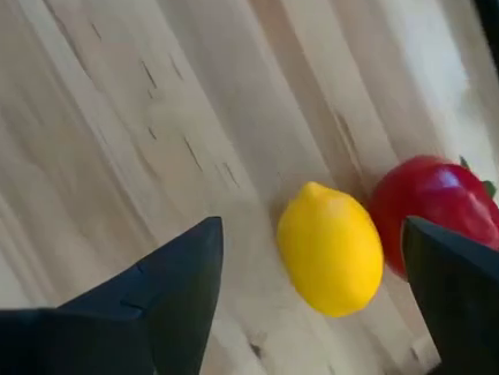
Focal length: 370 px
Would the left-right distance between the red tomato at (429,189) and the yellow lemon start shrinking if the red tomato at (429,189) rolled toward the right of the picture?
no
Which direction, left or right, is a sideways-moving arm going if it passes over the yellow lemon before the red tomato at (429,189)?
right
